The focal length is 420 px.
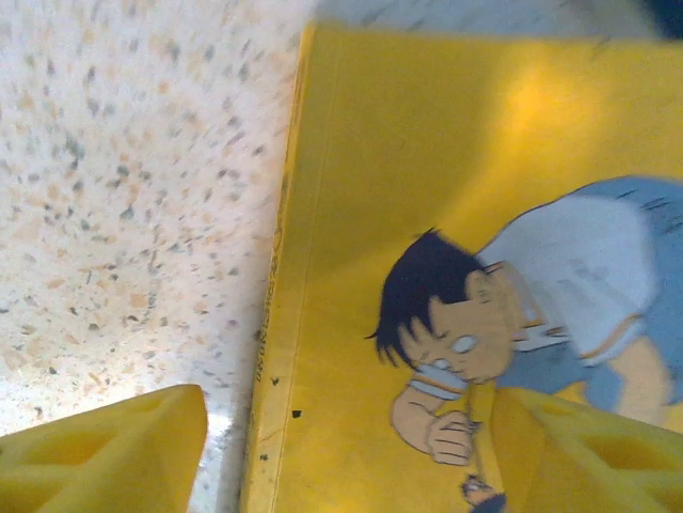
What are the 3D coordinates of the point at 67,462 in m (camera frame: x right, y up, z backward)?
(-0.047, -0.035, -0.070)

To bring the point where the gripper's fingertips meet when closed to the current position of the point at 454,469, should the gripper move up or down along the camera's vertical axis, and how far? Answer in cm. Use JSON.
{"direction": "down", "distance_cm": 2.7}

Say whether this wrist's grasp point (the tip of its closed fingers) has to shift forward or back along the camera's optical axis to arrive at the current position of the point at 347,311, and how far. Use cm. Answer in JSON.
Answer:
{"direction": "forward", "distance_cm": 2.0}

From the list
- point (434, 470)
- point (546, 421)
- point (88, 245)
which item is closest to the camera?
point (546, 421)

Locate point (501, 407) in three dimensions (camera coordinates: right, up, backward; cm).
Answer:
(3.4, -3.3, -8.9)

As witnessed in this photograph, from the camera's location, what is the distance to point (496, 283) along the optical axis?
0.363 feet

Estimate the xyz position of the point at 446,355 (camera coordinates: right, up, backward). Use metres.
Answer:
(0.029, -0.027, -0.114)

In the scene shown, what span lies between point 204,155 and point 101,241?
33 millimetres

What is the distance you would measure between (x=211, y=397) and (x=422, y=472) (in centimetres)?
6.5

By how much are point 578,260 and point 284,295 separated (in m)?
0.078

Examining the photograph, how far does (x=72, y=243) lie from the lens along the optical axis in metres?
0.098

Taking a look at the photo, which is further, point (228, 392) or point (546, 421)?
point (228, 392)

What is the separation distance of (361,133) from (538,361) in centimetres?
7.7

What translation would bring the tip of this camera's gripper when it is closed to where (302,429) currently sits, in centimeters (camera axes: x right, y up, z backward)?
(-1.2, -1.5, -2.6)

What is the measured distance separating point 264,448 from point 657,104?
5.47 inches

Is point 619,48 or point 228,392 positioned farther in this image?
point 228,392

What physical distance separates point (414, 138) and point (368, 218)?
0.077ft

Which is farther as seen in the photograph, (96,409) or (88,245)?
(88,245)

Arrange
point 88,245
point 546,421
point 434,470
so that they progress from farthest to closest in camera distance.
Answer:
point 434,470
point 88,245
point 546,421

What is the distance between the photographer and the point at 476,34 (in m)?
0.135

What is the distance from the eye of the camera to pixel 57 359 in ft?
0.332

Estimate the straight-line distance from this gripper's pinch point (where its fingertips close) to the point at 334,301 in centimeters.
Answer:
3.0

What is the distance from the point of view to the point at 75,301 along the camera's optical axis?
0.100 metres

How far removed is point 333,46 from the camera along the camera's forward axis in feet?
0.343

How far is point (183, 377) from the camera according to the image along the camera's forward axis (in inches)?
4.55

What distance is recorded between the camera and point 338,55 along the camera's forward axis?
0.344ft

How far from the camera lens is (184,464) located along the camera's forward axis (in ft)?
0.276
